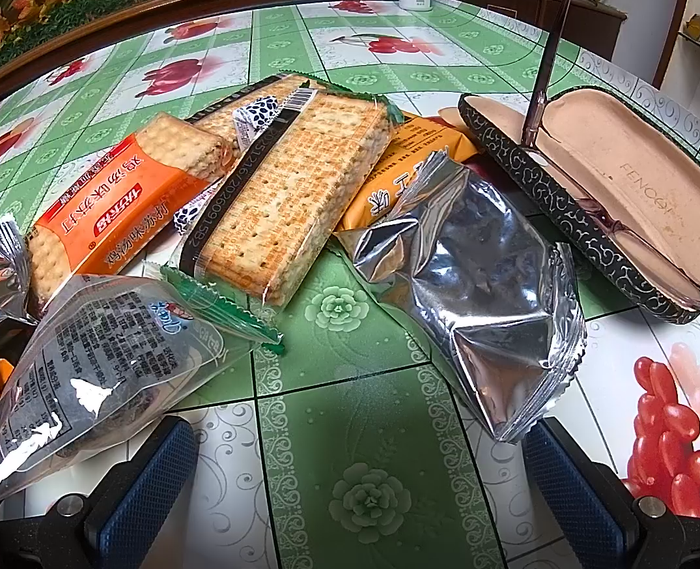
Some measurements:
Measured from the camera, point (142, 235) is 14.9 cm away.
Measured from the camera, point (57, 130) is 26.7 cm away.
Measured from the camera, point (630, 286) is 10.9 cm away.
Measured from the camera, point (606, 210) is 16.1 cm away.
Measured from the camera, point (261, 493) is 10.1 cm away.
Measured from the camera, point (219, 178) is 16.8 cm away.
